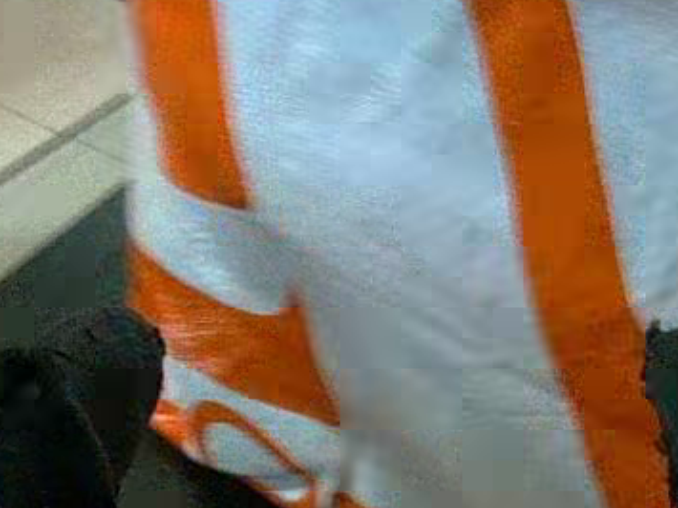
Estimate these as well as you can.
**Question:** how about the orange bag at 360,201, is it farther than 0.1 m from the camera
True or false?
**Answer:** True

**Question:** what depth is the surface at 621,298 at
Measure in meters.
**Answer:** Maybe 0.142 m.

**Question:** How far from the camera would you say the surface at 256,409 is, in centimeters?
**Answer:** The depth is 22.7 cm.

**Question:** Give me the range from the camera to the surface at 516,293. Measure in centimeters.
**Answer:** The camera is 15.4 cm from the surface at 516,293.

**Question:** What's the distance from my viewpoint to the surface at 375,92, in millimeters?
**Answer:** Looks like 156 mm.

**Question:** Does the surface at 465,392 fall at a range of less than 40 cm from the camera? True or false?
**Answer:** True

